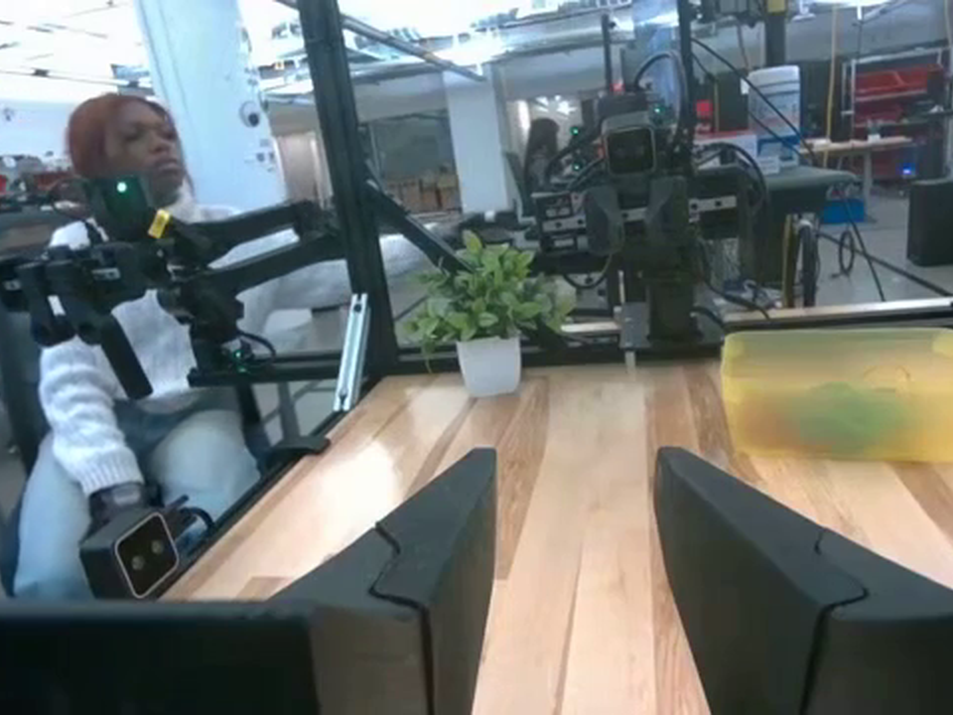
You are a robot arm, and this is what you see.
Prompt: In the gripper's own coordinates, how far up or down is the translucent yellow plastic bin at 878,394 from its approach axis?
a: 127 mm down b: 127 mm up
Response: a

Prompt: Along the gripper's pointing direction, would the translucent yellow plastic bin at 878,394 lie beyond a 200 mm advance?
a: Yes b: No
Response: a

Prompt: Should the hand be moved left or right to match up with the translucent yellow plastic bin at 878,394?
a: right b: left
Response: a

